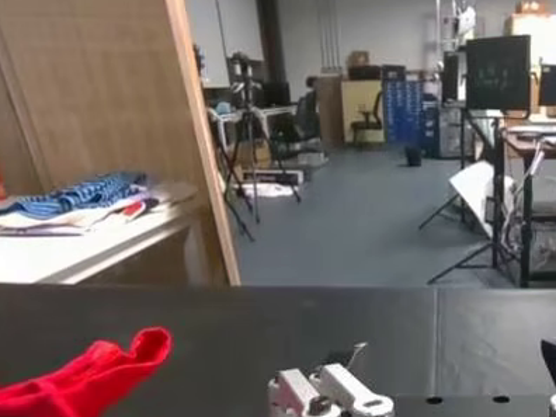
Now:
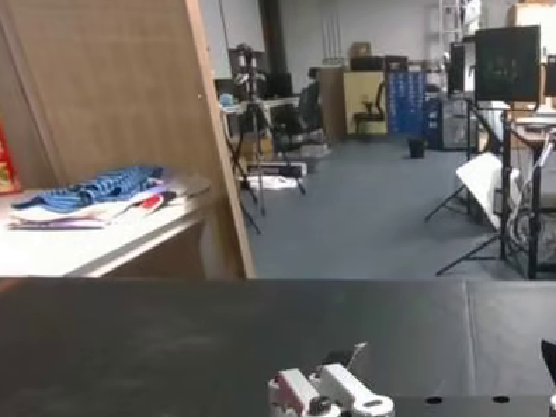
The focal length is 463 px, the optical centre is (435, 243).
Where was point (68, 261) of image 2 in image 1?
[42, 268]
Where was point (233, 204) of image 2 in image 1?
[216, 211]
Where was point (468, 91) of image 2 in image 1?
[461, 100]
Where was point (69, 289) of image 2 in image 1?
[40, 296]
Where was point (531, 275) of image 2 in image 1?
[523, 284]
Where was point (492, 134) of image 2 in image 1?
[486, 142]
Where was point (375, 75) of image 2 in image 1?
[373, 84]
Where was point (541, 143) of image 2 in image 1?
[532, 152]
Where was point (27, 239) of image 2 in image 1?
[4, 245]
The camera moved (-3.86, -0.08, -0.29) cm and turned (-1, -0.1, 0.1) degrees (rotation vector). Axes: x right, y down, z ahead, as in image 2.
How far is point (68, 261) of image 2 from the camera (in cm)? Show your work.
Same point in image 1: (42, 268)
Lens distortion: small
Without the rotation = (42, 268) rotated by (1, 0.1, -0.1) degrees = (44, 261)
Shift in x = 44 − 68 = -24 px
Pixels from centre = 44 − 435 = -391 px
Depth = (focal length × move right − pixels from centre × move ahead) ÷ shift = (463 × (-3.86) − (-391) × (-0.29)) ÷ (-24) = (-1787.18 − 113.39) ÷ (-24) = -1900.57 ÷ (-24) = 79.2 cm
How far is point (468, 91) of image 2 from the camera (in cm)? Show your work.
Same point in image 1: (461, 100)
Lens distortion: small
Without the rotation = (461, 100) rotated by (1, 0.1, -0.1) degrees = (462, 91)
Shift in x = 462 − 468 = -6 px, too small to triangulate
Estimated depth ≈ 292.3 cm
